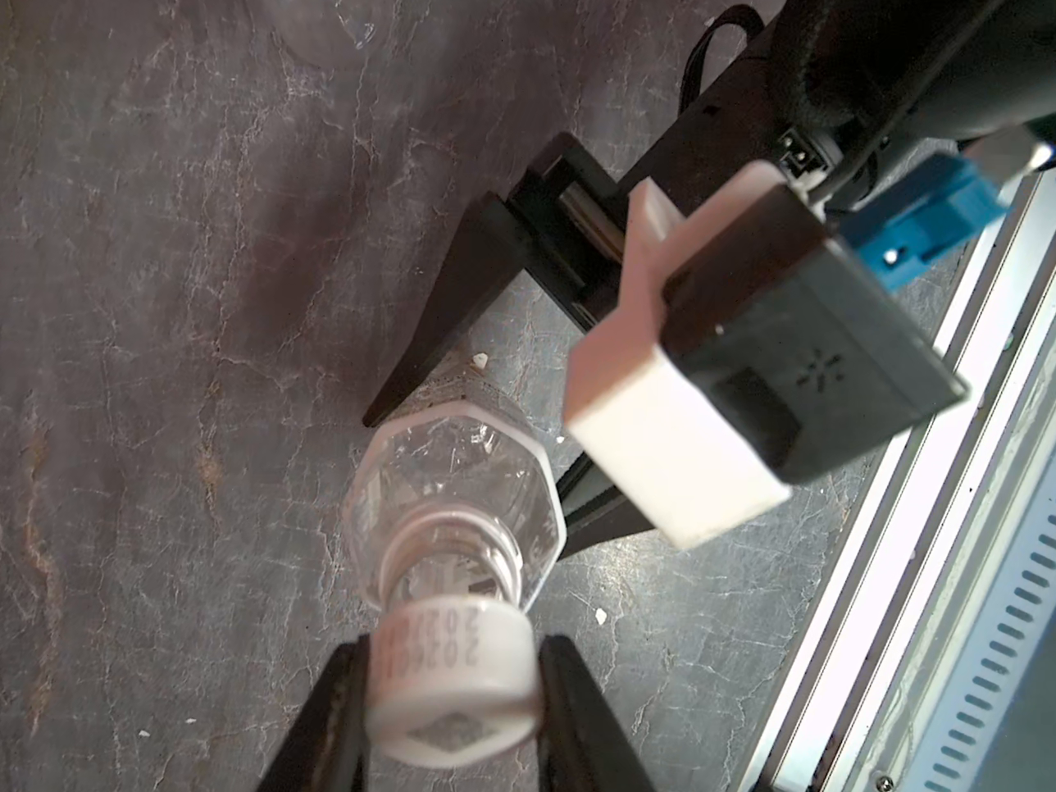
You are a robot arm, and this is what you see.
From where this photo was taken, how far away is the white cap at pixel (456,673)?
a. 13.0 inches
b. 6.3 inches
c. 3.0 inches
c. 3.0 inches
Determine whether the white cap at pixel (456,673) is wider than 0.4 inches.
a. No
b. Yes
b. Yes
